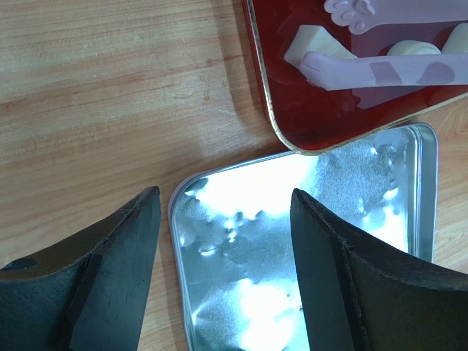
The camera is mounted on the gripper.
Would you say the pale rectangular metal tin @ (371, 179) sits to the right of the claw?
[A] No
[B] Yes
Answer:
[B]
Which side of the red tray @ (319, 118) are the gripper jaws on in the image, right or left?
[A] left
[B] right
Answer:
[A]
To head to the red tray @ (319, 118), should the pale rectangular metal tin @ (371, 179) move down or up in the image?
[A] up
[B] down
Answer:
[A]
